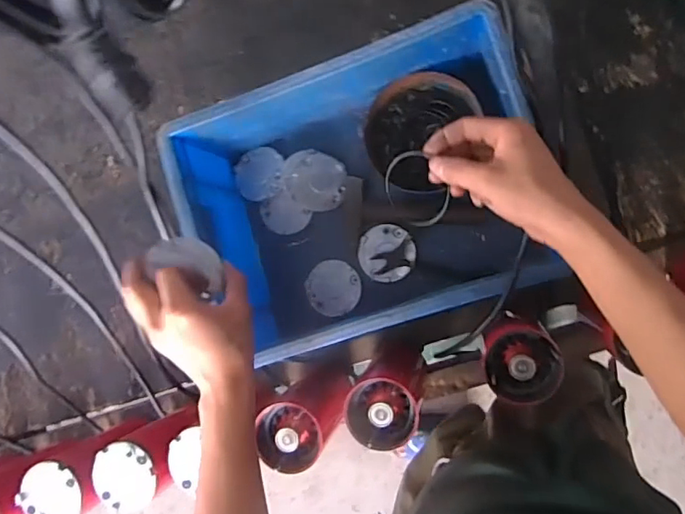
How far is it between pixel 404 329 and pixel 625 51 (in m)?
0.455

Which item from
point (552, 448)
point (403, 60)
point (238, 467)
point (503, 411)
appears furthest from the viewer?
point (503, 411)

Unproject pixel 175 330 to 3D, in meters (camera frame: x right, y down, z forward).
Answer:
(-0.146, 0.065, 0.477)

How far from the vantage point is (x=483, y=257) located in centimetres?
68.3

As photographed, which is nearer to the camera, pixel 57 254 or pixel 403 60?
pixel 403 60

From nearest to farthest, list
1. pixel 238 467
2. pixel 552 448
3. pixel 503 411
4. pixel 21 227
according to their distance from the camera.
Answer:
1. pixel 238 467
2. pixel 552 448
3. pixel 503 411
4. pixel 21 227

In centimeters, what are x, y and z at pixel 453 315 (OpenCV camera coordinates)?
(14.8, 7.9, 68.6)

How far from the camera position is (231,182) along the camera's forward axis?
2.407 feet

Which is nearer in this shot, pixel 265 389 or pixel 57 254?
pixel 265 389

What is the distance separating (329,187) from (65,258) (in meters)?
0.443

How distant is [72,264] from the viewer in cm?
84.7

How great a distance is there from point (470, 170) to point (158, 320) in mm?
302

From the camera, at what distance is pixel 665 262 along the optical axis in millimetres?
612

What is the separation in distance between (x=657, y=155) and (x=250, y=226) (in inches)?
21.33

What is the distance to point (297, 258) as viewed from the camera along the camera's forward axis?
733 millimetres

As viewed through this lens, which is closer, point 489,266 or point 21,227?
point 489,266

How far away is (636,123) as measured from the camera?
62.4 centimetres

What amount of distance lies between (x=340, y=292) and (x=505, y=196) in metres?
0.351

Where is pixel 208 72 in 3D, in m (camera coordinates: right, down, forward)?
(-0.189, -0.263, 0.761)

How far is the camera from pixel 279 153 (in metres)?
0.725

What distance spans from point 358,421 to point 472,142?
315 millimetres

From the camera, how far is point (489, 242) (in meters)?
0.672

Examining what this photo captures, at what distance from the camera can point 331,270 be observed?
0.707 metres
